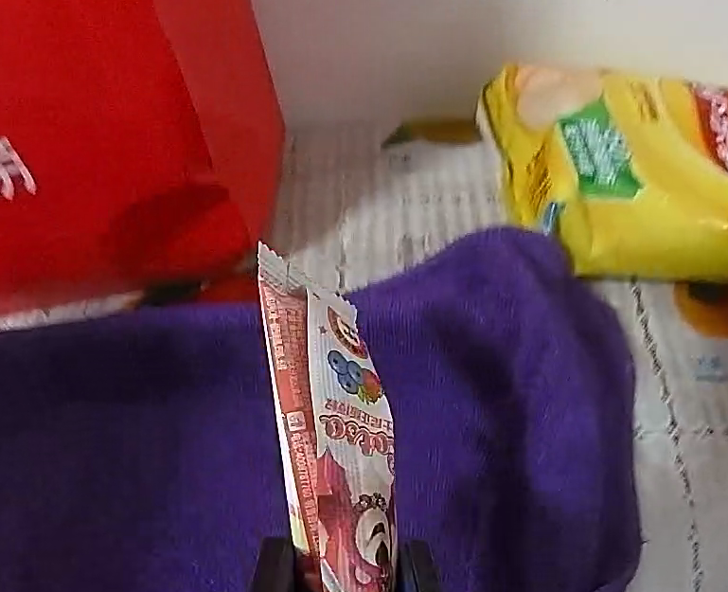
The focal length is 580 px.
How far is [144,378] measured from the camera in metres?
0.20

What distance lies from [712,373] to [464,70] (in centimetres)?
18.8

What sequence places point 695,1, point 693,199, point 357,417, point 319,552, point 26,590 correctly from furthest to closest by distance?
point 695,1
point 693,199
point 26,590
point 357,417
point 319,552

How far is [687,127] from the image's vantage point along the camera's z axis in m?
0.21

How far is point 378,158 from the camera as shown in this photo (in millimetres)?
291

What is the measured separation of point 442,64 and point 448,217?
0.09 meters

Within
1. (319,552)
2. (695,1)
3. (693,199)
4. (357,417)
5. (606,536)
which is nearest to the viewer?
(319,552)

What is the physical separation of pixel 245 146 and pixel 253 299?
0.211 ft

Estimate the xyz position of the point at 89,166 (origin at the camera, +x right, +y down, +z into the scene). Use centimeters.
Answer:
(-9.4, -4.9, 18.4)

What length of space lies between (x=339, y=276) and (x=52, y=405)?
0.13 meters

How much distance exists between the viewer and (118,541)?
0.579 ft

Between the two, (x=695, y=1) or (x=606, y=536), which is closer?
(x=606, y=536)

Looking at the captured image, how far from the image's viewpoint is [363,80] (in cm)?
29.1

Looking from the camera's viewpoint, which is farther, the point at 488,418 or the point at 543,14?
the point at 543,14

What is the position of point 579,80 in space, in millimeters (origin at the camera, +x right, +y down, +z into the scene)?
(90, -94, 225)

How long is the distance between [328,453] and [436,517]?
0.271 ft

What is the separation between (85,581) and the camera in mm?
168

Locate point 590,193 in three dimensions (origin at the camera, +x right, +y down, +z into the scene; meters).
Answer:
(0.080, -0.039, 0.195)

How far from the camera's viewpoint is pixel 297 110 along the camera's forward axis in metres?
0.30

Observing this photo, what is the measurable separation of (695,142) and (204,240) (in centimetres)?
20.4

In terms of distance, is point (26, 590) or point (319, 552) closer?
point (319, 552)

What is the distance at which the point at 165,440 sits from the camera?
0.648 feet

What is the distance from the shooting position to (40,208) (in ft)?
0.64
